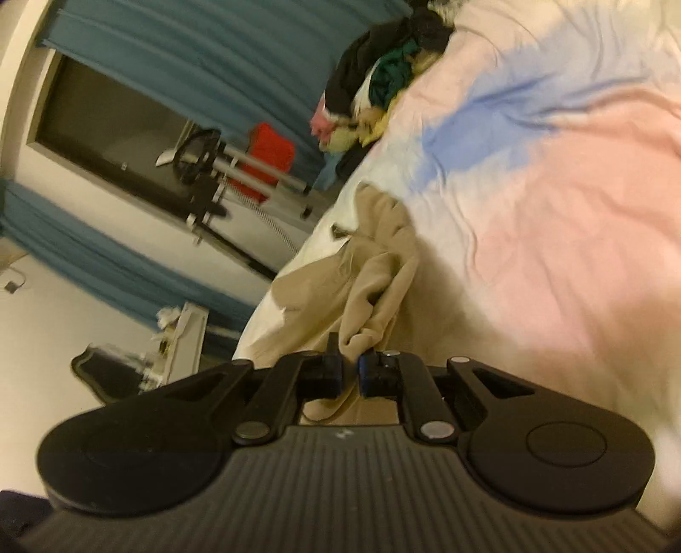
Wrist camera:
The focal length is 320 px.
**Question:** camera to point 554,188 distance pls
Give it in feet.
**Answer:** 0.8 feet

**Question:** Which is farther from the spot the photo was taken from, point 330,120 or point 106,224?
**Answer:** point 106,224

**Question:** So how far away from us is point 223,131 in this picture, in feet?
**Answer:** 4.4 feet

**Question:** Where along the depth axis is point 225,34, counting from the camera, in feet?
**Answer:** 3.6 feet

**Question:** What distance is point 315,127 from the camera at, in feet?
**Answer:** 4.2 feet

